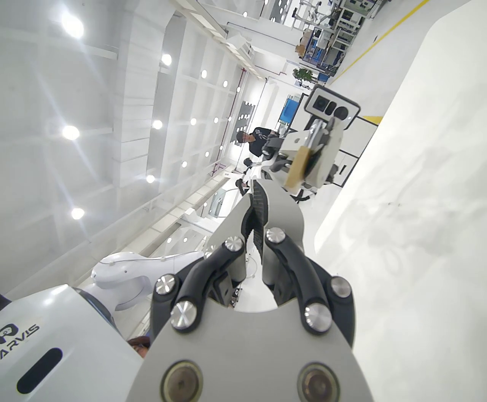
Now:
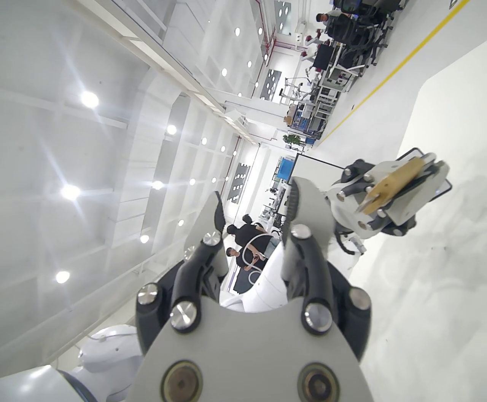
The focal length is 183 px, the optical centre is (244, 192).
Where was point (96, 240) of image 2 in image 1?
[103, 179]
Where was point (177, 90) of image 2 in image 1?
[170, 8]
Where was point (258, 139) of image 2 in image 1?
[265, 72]
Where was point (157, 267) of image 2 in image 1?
[165, 204]
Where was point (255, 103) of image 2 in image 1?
[262, 26]
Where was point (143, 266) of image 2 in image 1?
[152, 203]
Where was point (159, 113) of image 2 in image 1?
[152, 39]
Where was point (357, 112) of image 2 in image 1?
[380, 45]
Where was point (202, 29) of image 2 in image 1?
out of view
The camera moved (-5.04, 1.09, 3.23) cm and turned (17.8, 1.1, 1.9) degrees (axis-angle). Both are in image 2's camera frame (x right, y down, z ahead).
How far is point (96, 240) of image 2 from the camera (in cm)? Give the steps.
In image 1: (103, 179)
Lens distortion: too large to triangulate
Estimated depth ≈ 314.2 cm
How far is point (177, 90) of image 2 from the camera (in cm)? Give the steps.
In image 1: (170, 8)
Lens distortion: too large to triangulate
Estimated depth ≈ 358.8 cm
